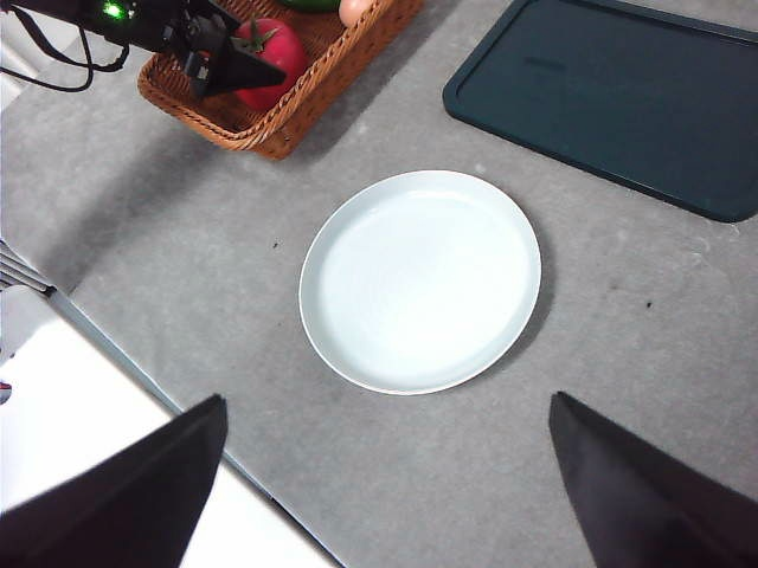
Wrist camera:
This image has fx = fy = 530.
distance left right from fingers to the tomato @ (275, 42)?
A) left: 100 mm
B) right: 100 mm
A
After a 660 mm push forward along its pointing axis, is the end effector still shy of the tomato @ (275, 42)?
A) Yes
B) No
B
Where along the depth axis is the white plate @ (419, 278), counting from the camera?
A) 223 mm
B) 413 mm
B
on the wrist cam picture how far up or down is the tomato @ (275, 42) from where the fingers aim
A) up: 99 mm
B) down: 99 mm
A
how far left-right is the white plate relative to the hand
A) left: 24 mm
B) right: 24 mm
B
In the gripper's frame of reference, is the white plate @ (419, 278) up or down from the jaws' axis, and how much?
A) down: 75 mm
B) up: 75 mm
A
